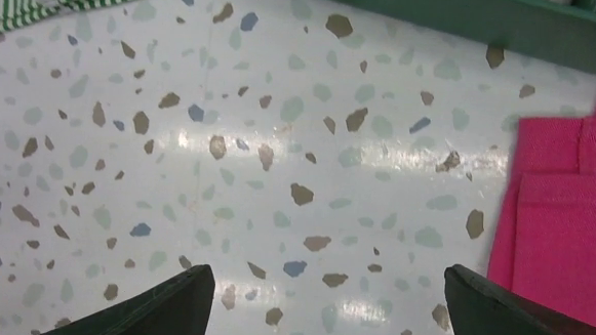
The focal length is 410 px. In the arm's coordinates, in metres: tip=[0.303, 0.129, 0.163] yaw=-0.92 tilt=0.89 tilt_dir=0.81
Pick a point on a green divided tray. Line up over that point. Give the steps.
Green divided tray: at (571, 36)
Where the gripper would land: (369, 248)
Gap right in the picture ≈ 0.120 m
Gap up in the picture ≈ 0.124 m
Picture right, in the arm's axes = (cos(yaw), sin(yaw)) = (cos(-0.92), sin(-0.92)) = (0.606, -0.796)
Picture up, in the arm's axes = (-sin(yaw), cos(yaw)) = (0.796, 0.606)
Move = gap right * picture right + gap up * picture up = 0.120 * (0.606, -0.796) + 0.124 * (0.796, 0.606) = (0.171, -0.020) m
Goal = tip + move = (0.303, 0.129) + (0.171, -0.020) = (0.474, 0.109) m
Length of the move = sqrt(0.171^2 + (-0.020)^2) = 0.172 m
Lined up already (within 0.02 m)? 0.172 >= 0.02, so no
